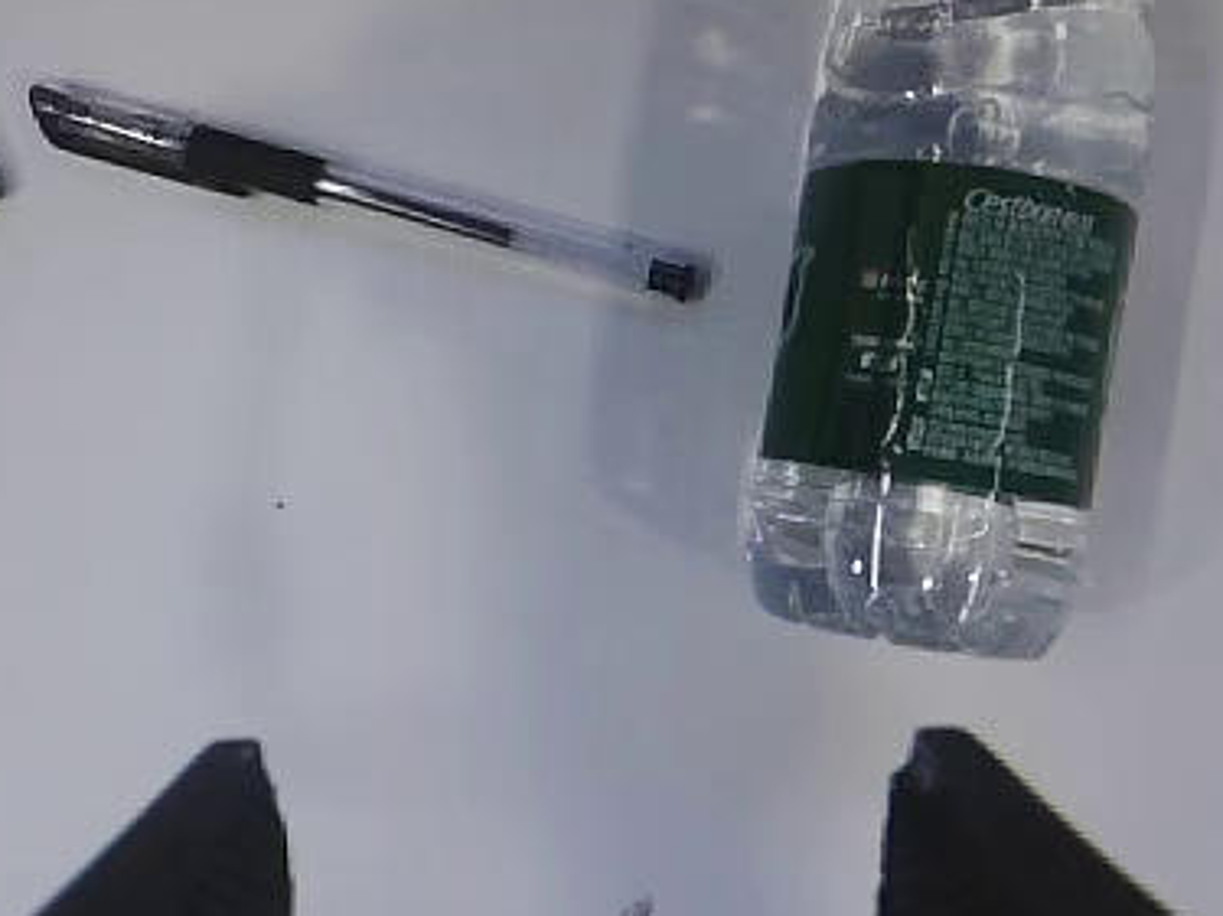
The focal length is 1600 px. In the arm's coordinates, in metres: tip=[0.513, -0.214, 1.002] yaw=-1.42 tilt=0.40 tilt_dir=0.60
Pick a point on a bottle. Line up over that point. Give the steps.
Bottle: pixel (918, 500)
Spot straight below the gripper: (741, 503)
Error right in the picture ≈ 0.033 m
Error up in the picture ≈ 0.006 m
Picture right, in the arm's axes = (cos(yaw), sin(yaw)) = (cos(-1.42), sin(-1.42)) = (0.150, -0.989)
Picture up, in the arm's axes = (-sin(yaw), cos(yaw)) = (0.989, 0.150)
Move = error right × picture right + error up × picture up = 0.033 × (0.150, -0.989) + 0.006 × (0.989, 0.150) = (0.011, -0.032) m
Goal = tip + move = (0.513, -0.214) + (0.011, -0.032) = (0.524, -0.246) m
Length of the move = √(0.011² + (-0.032)²) = 0.034 m
Lined up before moving (within 0.02 m)? 0.034 ≥ 0.02, so no
